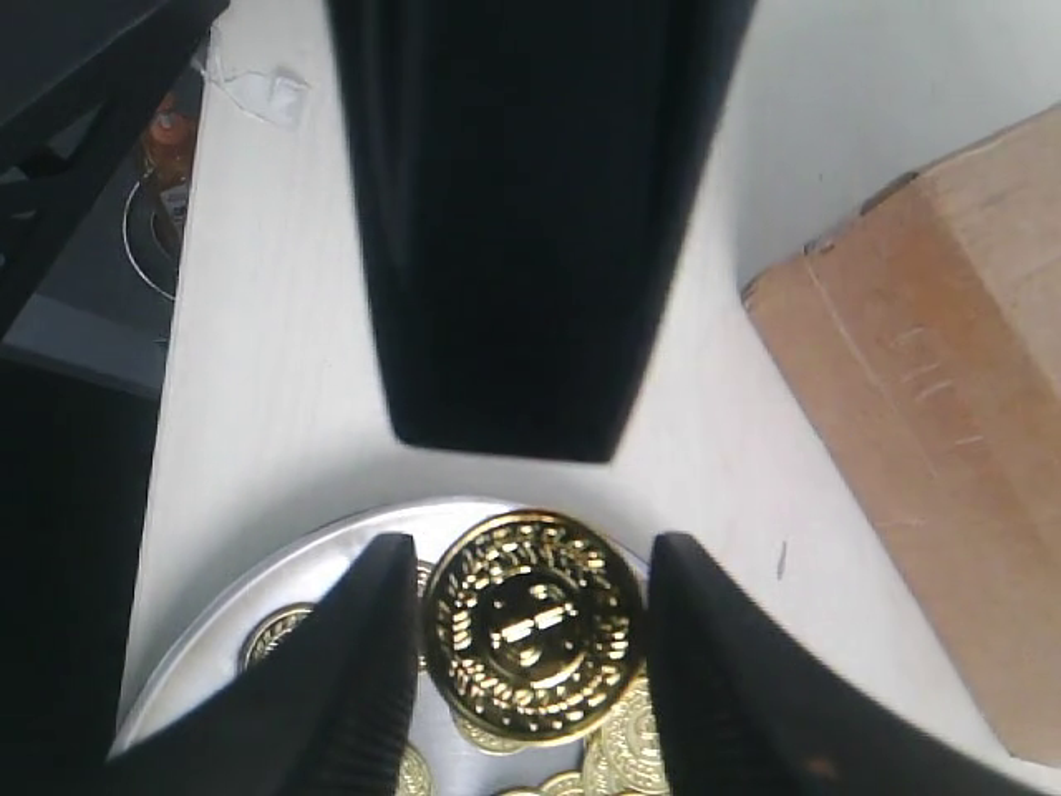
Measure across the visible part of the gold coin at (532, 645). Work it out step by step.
True size ≈ 3.5 cm
Edges: (532, 511), (532, 743)
Apparent size = 743 − 511 = 232 px
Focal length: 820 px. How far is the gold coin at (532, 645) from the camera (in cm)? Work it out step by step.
Depth = focal length × true size / apparent size = 820 × 3.5 / 232 = 12.4 cm
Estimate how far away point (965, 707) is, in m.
0.30
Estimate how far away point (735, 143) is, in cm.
35.0
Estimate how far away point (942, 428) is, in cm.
25.5
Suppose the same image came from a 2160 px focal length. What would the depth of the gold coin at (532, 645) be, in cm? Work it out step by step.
Depth = focal length × true size / apparent size = 2160 × 3.5 / 232 = 32.6 cm
